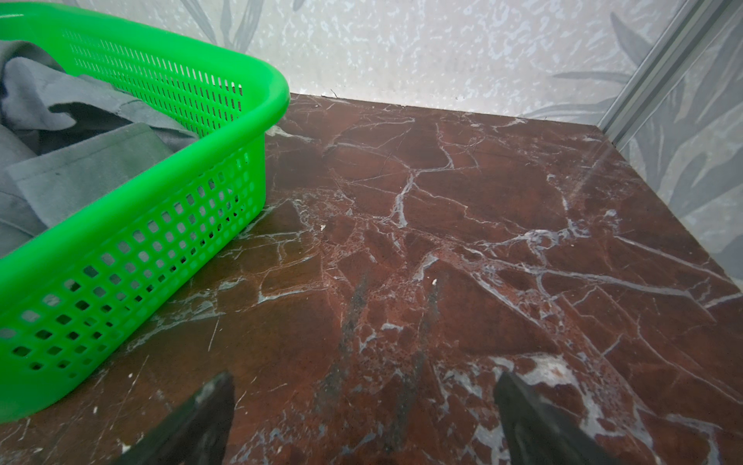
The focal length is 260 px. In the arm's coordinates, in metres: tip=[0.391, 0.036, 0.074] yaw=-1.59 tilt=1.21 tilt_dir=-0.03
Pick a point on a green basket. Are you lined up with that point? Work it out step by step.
Green basket: pixel (86, 281)
Spot straight below the gripper: (354, 421)
Gap right in the image ≈ -0.125 m
Gap up in the image ≈ 0.041 m
Image right, in the arm's axes = (cos(yaw), sin(yaw)) = (cos(-1.59), sin(-1.59)) = (-0.019, -1.000)
Image up, in the arm's axes = (-sin(yaw), cos(yaw)) = (1.000, -0.019)
Move = gap right * image right + gap up * image up = -0.125 * (-0.019, -1.000) + 0.041 * (1.000, -0.019) = (0.043, 0.124) m
Goal = tip + move = (0.391, 0.036) + (0.043, 0.124) = (0.434, 0.160) m
Distance to move = sqrt(0.043^2 + 0.124^2) = 0.131 m
Lined up (within 0.02 m)? 0.131 >= 0.02, so no
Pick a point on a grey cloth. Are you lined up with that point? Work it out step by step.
Grey cloth: pixel (63, 179)
Spot straight below the gripper: (354, 421)
Gap right in the image ≈ -0.159 m
Gap up in the image ≈ 0.090 m
Image right, in the arm's axes = (cos(yaw), sin(yaw)) = (cos(-1.59), sin(-1.59)) = (-0.019, -1.000)
Image up, in the arm's axes = (-sin(yaw), cos(yaw)) = (1.000, -0.019)
Move = gap right * image right + gap up * image up = -0.159 * (-0.019, -1.000) + 0.090 * (1.000, -0.019) = (0.093, 0.157) m
Goal = tip + move = (0.391, 0.036) + (0.093, 0.157) = (0.484, 0.193) m
Distance to move = sqrt(0.093^2 + 0.157^2) = 0.182 m
Lined up (within 0.02 m)? 0.182 >= 0.02, so no
